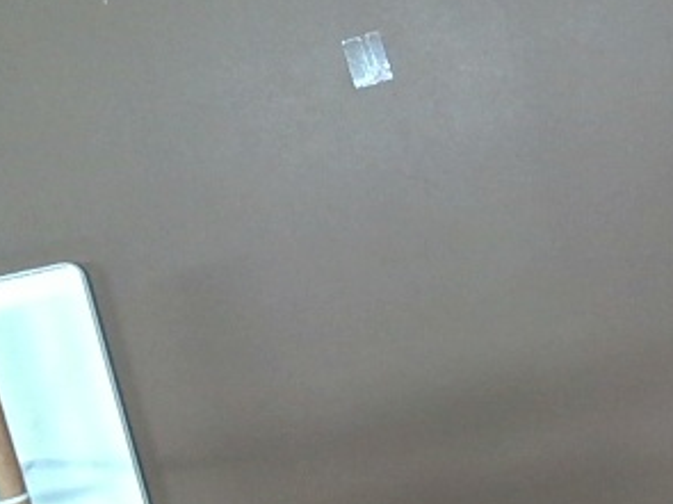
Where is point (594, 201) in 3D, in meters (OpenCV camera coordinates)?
(0.164, -0.032, 0.550)

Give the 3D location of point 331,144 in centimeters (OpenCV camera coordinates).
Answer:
(-0.1, -6.7, 56.9)

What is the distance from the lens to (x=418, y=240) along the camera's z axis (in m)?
0.565

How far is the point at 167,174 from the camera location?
1.913ft

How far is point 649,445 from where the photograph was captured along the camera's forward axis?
55.2cm

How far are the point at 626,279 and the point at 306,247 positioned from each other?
205 mm

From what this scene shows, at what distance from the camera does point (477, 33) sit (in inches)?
21.85

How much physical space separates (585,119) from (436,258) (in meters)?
0.128

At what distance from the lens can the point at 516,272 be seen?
558mm

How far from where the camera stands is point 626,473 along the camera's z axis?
0.554 metres

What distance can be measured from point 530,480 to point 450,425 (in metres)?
0.065

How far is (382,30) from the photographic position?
562 millimetres

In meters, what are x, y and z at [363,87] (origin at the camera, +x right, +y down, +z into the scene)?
(0.019, -0.102, 0.565)

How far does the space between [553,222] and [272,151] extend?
18.2cm

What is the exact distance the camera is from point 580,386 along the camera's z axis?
0.556 m

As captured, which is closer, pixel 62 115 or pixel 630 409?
pixel 630 409

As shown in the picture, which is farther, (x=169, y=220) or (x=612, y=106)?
(x=169, y=220)

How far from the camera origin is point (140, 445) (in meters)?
0.593

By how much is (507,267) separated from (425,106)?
0.114m

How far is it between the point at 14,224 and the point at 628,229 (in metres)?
0.390

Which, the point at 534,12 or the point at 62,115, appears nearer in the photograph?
the point at 534,12
